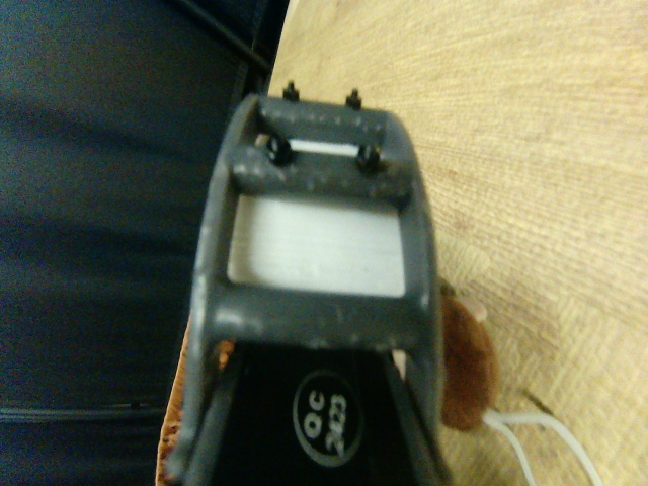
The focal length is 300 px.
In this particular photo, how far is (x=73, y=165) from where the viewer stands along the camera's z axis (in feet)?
1.608

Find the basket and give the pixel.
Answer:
[173,423]

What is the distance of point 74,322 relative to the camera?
1.706 feet

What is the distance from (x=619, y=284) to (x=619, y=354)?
0.063ft

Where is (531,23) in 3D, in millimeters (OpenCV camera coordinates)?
(87, -78, 117)

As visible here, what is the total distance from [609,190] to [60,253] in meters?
0.671

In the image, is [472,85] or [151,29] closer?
[472,85]

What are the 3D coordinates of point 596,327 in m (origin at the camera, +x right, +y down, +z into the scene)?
(0.081, 0.031, 0.083)

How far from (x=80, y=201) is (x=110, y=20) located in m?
0.309

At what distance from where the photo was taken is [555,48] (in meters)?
0.107

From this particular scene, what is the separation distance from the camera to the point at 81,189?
500 mm

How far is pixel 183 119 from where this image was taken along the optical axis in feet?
1.803

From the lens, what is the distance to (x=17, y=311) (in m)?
0.488

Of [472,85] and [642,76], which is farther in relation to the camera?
[472,85]

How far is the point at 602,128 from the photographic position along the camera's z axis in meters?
0.090

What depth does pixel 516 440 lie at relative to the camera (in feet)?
0.310

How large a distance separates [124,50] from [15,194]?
0.299 metres

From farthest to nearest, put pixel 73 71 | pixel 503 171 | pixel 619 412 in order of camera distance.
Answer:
pixel 73 71, pixel 503 171, pixel 619 412

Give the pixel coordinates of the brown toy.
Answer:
(468, 368)
